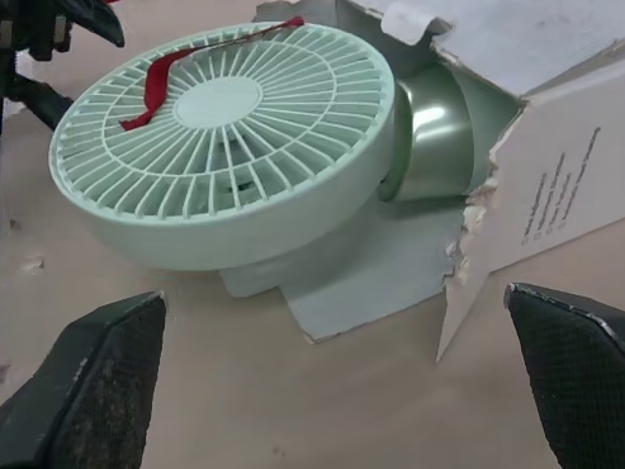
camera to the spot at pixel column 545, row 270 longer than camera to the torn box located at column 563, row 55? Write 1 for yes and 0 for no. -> 1
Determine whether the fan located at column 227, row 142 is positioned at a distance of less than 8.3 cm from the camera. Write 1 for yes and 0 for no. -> 0
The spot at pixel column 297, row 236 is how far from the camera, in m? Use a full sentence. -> The depth of the spot at pixel column 297, row 236 is 0.177 m.
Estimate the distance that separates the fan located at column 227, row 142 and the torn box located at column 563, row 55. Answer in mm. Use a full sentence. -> In the real scene, the fan located at column 227, row 142 and the torn box located at column 563, row 55 are separated by 126 mm, point to point.
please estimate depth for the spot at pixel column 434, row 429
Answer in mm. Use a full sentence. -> In this image, the depth of the spot at pixel column 434, row 429 is roughly 178 mm.
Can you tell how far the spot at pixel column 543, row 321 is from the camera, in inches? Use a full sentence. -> Seen from the camera, the spot at pixel column 543, row 321 lies at a depth of 3.5 in.
